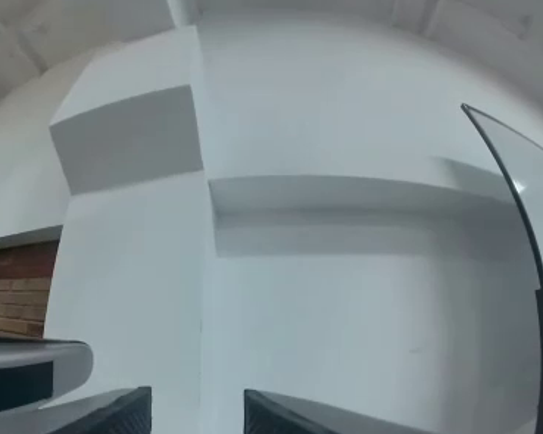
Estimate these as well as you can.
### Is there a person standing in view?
No, nobody is visible.

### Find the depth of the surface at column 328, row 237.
68.9 centimeters

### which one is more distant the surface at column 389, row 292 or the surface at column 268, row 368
the surface at column 389, row 292

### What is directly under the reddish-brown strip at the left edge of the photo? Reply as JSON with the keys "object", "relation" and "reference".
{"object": "brickwork", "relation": "under", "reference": "reddish-brown strip"}

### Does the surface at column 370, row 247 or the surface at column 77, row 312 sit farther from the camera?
the surface at column 370, row 247

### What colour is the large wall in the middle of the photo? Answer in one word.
White

